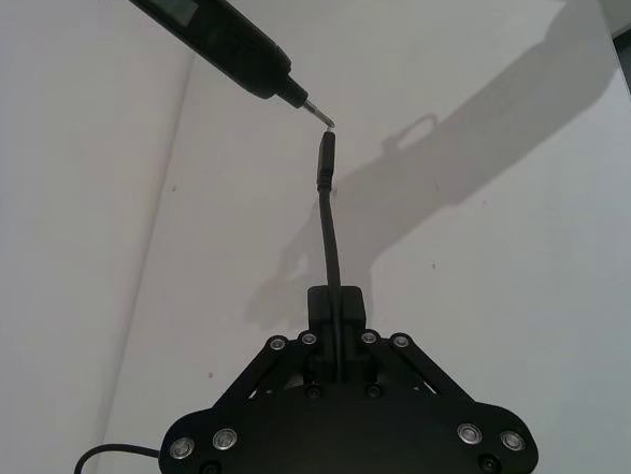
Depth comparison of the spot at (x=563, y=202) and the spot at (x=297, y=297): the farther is the spot at (x=297, y=297).
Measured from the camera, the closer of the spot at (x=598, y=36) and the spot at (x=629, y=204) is the spot at (x=629, y=204).
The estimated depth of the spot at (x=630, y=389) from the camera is 204 mm.
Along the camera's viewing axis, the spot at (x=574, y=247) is 248 mm out.
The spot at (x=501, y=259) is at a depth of 274 mm.
